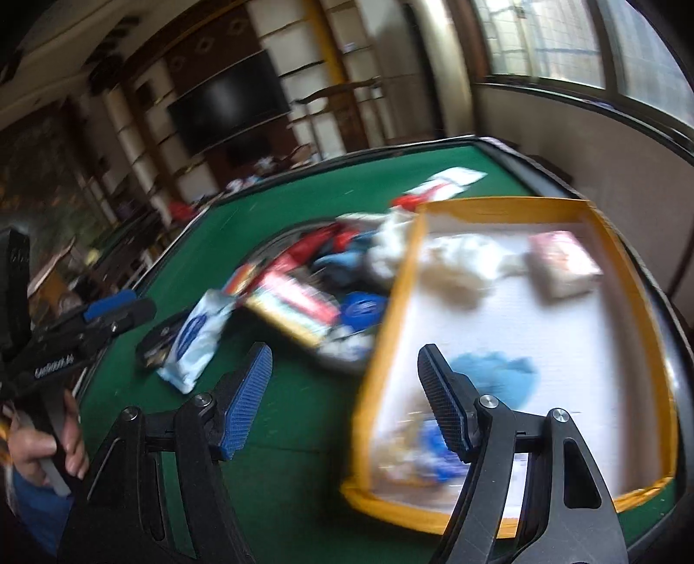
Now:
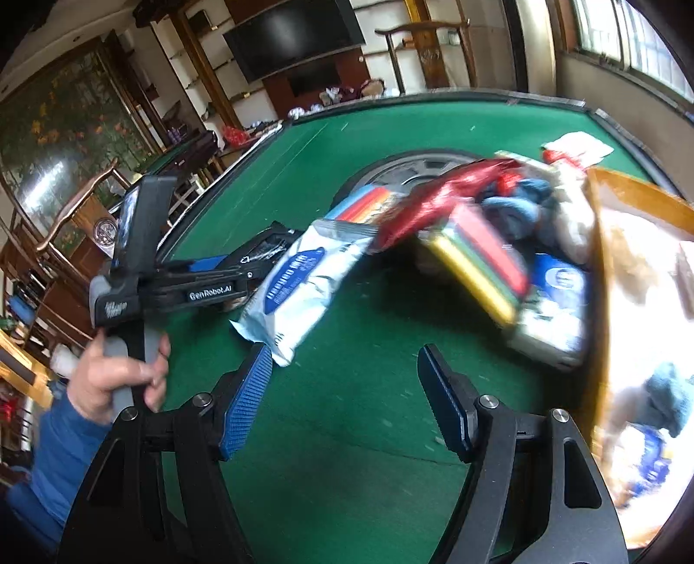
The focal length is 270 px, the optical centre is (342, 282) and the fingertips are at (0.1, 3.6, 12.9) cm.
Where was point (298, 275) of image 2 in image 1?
[193, 333]
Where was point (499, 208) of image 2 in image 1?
[325, 265]
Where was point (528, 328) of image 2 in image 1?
[324, 349]
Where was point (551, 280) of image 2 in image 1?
[349, 312]
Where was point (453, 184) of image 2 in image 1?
[288, 254]
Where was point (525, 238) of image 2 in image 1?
[355, 281]
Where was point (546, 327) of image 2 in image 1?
[339, 346]
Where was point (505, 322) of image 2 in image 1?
[312, 348]
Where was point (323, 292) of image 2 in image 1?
[209, 343]
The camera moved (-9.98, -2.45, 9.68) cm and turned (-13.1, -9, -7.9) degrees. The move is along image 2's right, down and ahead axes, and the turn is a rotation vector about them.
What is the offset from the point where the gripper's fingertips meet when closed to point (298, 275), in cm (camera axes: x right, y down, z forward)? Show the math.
Match in image 1: (193, 333)
Lens distortion: too large to triangulate
Depth ≈ 22.2 cm
Right of the camera = (x - centre x) × depth / focal length = (298 - 342) × 22.2 / 270 = -3.6 cm
Down from the camera = (y - centre y) × depth / focal length = (275 - 282) × 22.2 / 270 = -0.6 cm
Offset = (right, down, depth) - fingertips = (-3.6, -0.6, 22.2) - (0.1, 3.6, 12.9) = (-3.7, -4.2, 9.3) cm
If I closed now, would that point be between the fingertips? no
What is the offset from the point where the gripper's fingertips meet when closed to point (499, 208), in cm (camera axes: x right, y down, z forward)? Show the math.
Match in image 1: (325, 265)
Lens distortion: too large to triangulate
Depth ≈ 19.9 cm
Right of the camera ≈ 13.7 cm
Down from the camera ≈ -6.4 cm
Offset = (right, down, depth) - fingertips = (13.7, -6.4, 19.9) - (0.1, 3.6, 12.9) = (13.6, -10.0, 7.0) cm
If I closed now, would that point be between the fingertips? no
